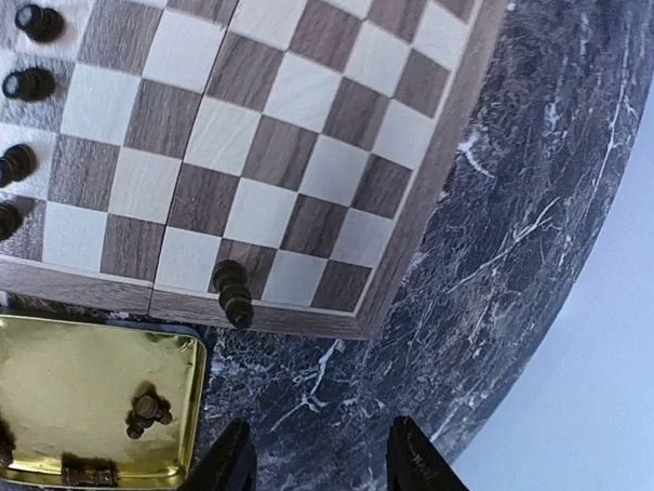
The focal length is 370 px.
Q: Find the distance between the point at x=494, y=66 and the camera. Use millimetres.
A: Approximately 235 millimetres.
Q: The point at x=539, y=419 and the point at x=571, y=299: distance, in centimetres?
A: 19 centimetres or so.
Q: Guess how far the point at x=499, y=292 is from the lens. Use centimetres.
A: It's 35 centimetres away.
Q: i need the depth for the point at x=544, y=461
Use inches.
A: Close to 17 inches.
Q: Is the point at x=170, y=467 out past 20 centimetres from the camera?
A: yes
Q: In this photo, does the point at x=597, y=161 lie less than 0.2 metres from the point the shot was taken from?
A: no
